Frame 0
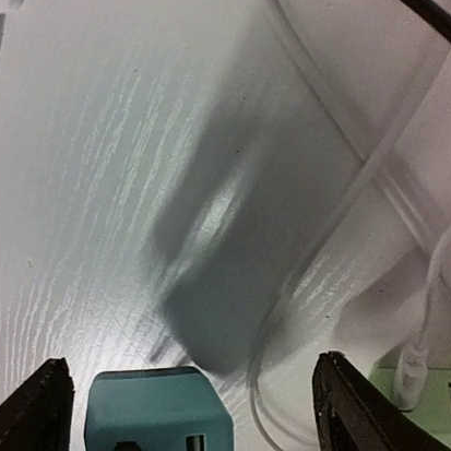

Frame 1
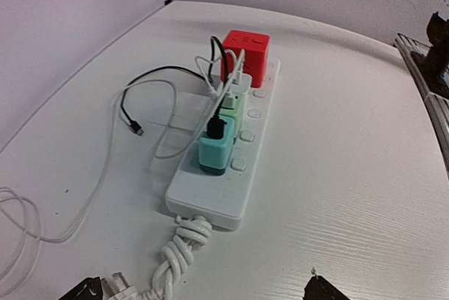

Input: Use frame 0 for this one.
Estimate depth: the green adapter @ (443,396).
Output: 3.2 inches
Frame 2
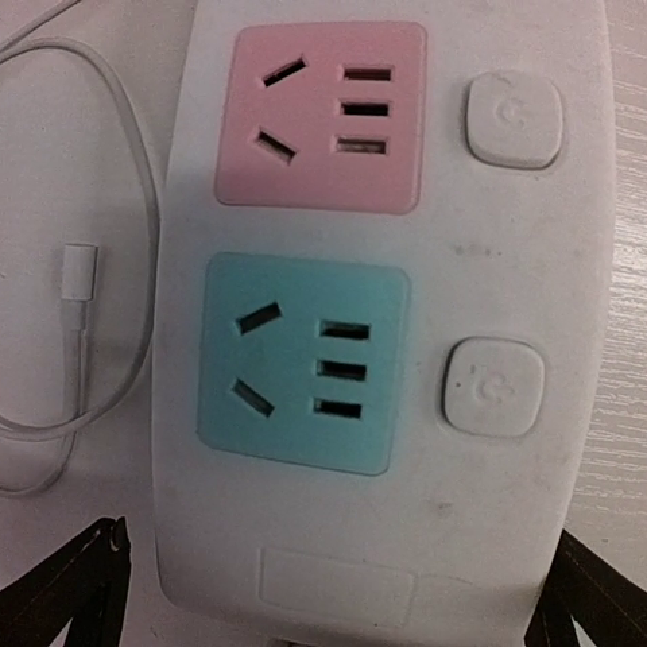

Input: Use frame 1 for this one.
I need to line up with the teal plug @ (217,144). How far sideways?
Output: Right 0.5 inches
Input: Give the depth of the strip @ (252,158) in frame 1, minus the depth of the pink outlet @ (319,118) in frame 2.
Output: 8.0 inches
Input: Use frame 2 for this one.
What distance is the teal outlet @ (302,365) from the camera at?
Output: 2.7 inches
